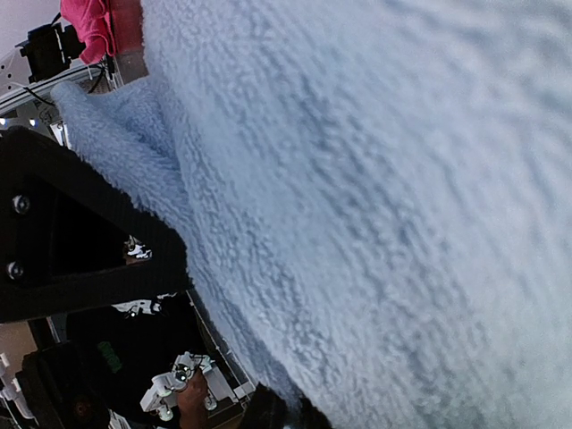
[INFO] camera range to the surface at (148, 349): 81.6 centimetres
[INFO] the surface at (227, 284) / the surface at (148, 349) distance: 95.0 centimetres
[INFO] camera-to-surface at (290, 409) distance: 6.9 centimetres
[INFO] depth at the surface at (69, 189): 7.5 centimetres
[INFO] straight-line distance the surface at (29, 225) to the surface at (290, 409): 9.8 centimetres
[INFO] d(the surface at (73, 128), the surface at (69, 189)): 2.1 centimetres
